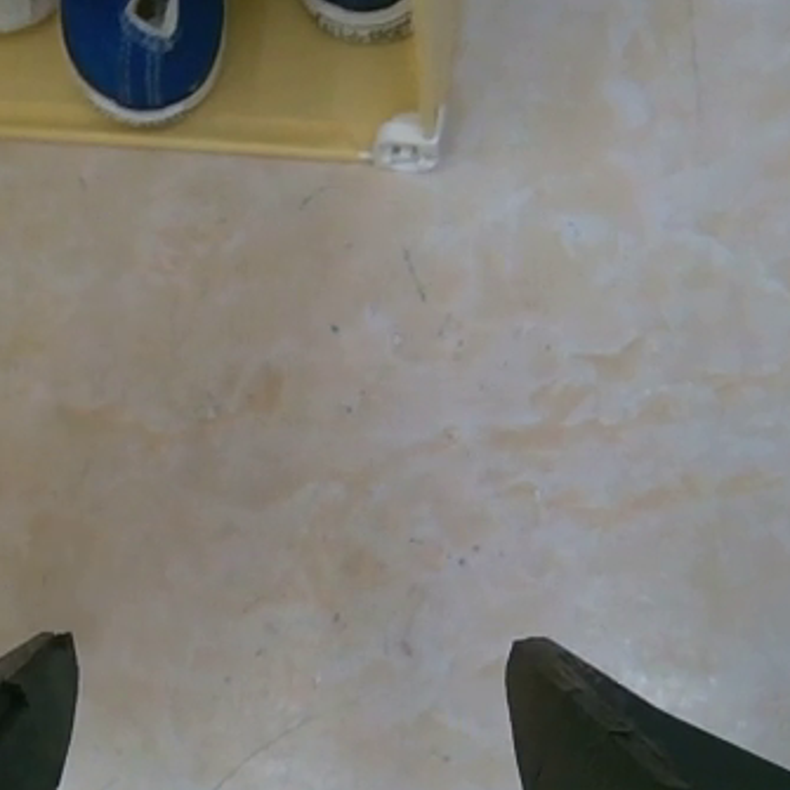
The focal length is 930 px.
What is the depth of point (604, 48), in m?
0.38
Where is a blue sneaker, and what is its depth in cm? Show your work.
Position in the image: (140, 8)
Edges: (64, 36), (222, 36)
Apparent size = 222 - 64 = 158 px
Actual size ≈ 6.1 cm
Distance = focal length × actual size / apparent size = 930 × 6.1 / 158 = 35.9 cm
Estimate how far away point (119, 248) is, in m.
0.40
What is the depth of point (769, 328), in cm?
35.6
